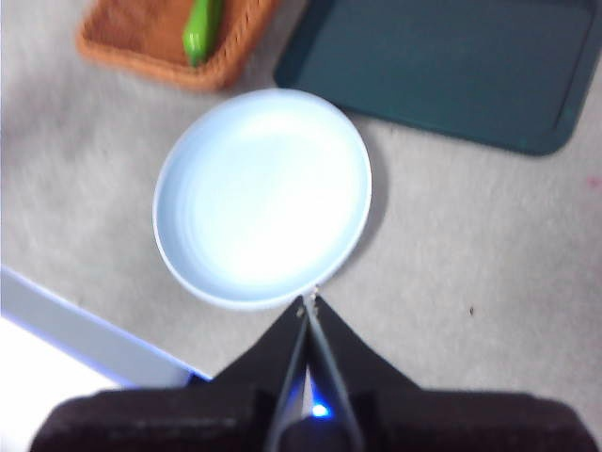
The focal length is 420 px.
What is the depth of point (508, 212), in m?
0.328
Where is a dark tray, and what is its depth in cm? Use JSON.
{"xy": [451, 66], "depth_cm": 37.4}
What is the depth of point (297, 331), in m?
0.104
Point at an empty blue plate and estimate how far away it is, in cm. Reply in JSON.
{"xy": [264, 193], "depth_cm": 38.8}
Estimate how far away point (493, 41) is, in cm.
37.1
